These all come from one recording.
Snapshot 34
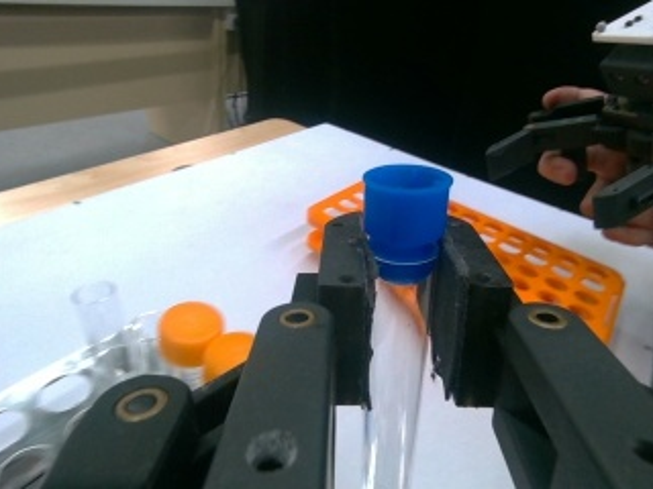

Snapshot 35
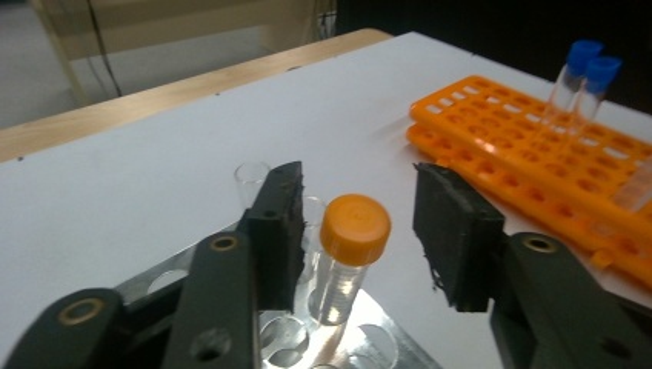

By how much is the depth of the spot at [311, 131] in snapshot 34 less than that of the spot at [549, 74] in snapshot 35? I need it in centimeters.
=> 33.0 centimetres
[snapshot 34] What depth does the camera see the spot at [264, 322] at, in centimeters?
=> Roughly 7.2 centimetres
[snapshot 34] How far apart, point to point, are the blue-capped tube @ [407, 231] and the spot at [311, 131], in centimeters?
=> Roughly 60.5 centimetres
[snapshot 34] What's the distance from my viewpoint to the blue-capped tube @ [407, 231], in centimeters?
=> Roughly 9.0 centimetres
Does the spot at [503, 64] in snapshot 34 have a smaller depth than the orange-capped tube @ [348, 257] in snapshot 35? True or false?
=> False
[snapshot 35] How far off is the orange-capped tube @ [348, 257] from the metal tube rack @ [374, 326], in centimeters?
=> Roughly 12.5 centimetres
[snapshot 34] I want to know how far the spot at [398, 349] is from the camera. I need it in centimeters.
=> Roughly 9.6 centimetres
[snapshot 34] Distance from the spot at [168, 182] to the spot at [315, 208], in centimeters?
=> Roughly 20.4 centimetres
